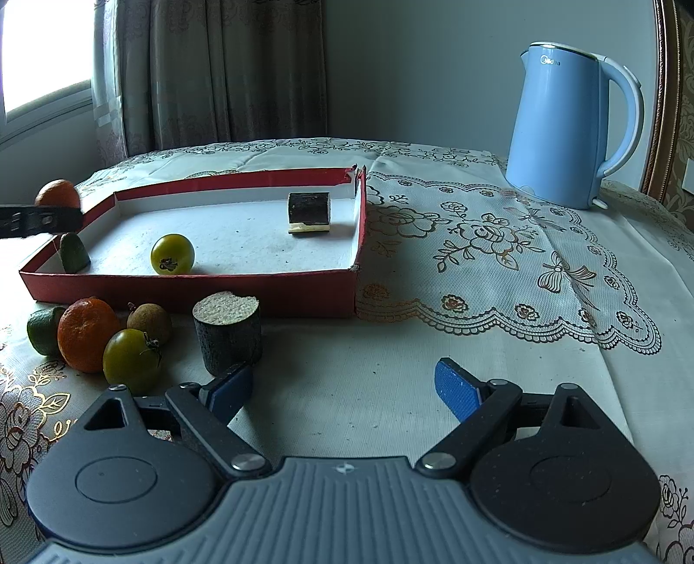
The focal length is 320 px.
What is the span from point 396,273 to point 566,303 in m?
0.132

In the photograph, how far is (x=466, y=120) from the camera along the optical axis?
93.7 centimetres

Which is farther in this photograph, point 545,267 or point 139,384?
point 545,267

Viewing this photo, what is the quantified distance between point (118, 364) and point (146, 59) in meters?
0.945

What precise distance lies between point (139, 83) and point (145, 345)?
0.909 metres

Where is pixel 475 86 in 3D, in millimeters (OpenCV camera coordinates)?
(433, -664, 851)

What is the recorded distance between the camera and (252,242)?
26.8 centimetres

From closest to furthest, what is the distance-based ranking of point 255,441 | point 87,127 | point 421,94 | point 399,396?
1. point 255,441
2. point 399,396
3. point 87,127
4. point 421,94

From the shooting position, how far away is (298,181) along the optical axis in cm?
32.7

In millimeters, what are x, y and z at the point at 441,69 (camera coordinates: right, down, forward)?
(333, -749, 883)

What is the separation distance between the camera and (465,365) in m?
0.163

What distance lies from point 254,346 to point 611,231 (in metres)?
0.423

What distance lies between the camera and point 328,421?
139 mm

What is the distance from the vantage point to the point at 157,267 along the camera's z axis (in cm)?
20.8

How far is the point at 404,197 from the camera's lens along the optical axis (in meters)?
0.353

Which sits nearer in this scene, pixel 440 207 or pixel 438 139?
pixel 440 207

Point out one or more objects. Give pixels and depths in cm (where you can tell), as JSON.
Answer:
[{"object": "lime", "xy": [43, 330]}, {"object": "blue kettle", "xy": [567, 126], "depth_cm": 30.9}, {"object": "tangerine", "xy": [86, 334], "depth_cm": 13.9}, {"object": "tray", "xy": [186, 293], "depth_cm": 17.9}, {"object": "white patterned cloth", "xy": [476, 260], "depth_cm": 24.6}, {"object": "brown fruit", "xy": [149, 321], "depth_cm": 16.1}]

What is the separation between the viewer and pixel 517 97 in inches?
30.84
